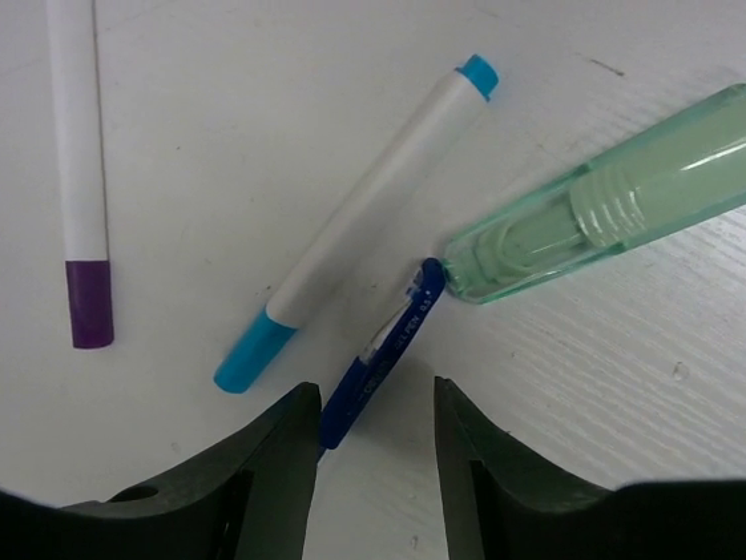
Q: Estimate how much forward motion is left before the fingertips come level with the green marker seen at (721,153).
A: In the gripper's forward direction, the gap from the tips to the green marker seen at (721,153) measures 1.0 in.
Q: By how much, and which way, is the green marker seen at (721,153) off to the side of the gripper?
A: The left-right offset of the green marker seen at (721,153) with respect to the end effector is 3.2 in to the right.
